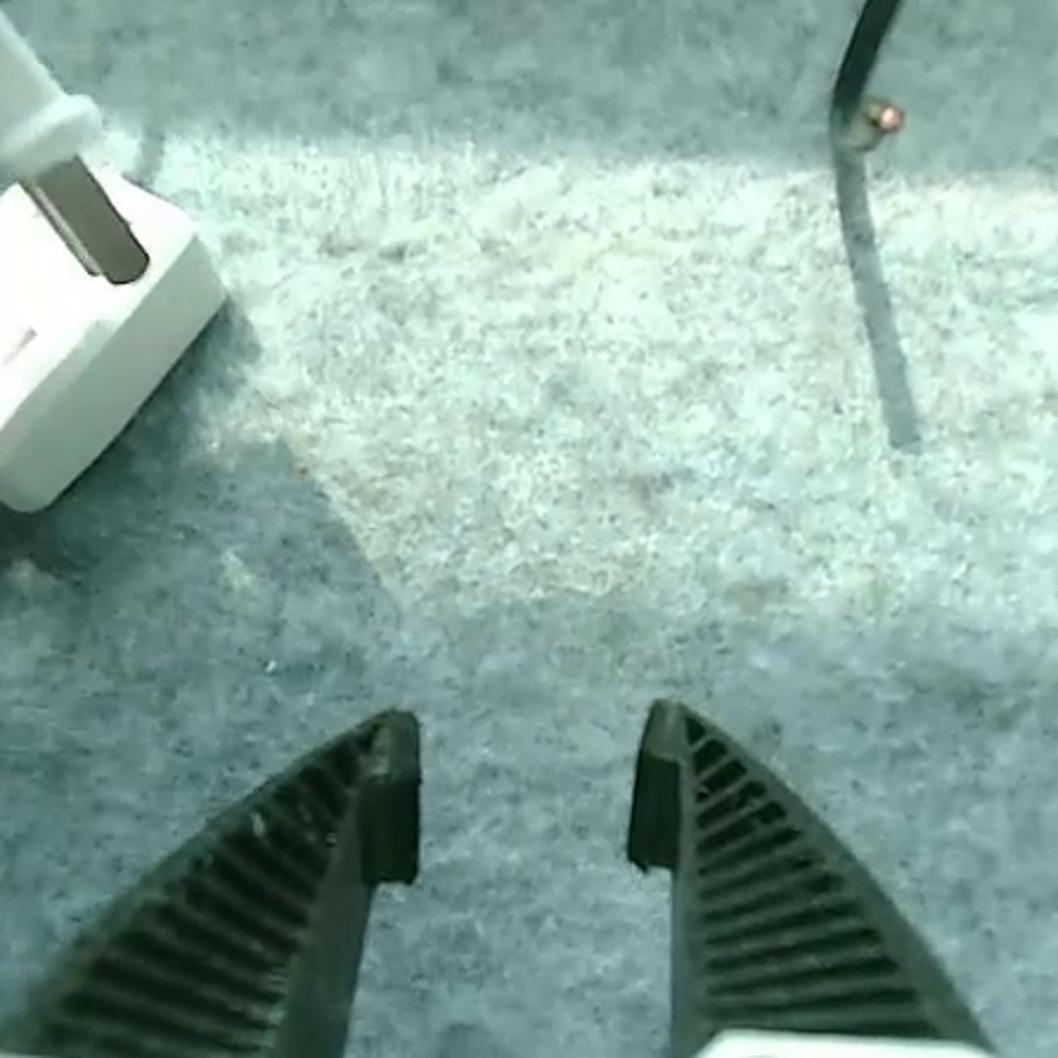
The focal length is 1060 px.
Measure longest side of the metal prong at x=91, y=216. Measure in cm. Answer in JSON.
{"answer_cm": 1.7}
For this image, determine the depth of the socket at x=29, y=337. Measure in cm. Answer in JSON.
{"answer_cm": 14.9}
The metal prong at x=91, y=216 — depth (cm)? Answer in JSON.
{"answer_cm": 12.4}
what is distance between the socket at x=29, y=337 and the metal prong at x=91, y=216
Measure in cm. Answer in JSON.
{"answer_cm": 3.2}
